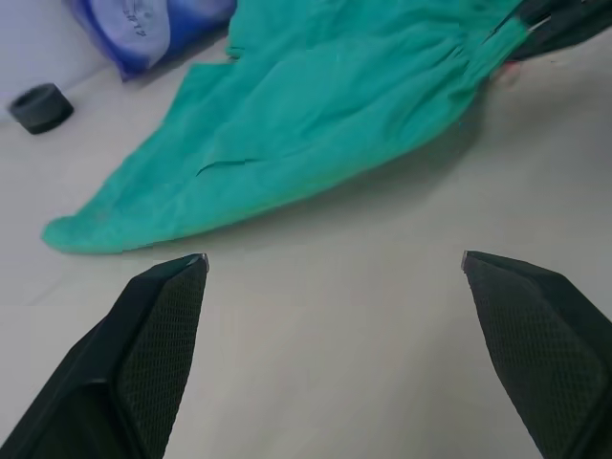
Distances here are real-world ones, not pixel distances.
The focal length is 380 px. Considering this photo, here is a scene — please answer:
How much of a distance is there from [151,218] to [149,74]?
307 millimetres

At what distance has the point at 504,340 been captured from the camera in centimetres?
8.3

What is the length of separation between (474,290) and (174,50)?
476mm

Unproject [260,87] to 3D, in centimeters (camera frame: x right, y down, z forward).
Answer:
(-3.6, -11.5, 29.8)

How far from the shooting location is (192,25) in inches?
17.71

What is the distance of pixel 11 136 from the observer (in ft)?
1.569

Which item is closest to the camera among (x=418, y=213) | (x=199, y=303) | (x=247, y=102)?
(x=199, y=303)

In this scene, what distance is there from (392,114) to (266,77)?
13.0 cm

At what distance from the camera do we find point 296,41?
0.354 metres

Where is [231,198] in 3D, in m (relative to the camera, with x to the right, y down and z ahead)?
(-0.046, -0.021, 0.234)

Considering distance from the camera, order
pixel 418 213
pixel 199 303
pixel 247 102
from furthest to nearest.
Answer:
pixel 247 102 → pixel 418 213 → pixel 199 303

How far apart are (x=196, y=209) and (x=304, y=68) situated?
13.6 cm

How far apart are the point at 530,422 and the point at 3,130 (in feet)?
2.104

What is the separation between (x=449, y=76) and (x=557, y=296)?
0.624 feet

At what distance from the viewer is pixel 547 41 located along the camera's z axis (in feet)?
0.517

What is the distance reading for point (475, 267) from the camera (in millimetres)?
97

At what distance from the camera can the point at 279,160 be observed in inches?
9.35

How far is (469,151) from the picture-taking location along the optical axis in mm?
232

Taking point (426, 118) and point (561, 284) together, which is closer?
point (561, 284)

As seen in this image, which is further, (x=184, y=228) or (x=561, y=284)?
(x=184, y=228)

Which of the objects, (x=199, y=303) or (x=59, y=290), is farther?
(x=59, y=290)

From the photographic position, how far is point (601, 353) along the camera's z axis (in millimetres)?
57

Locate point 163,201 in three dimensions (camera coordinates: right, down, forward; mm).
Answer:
(-105, -22, 279)
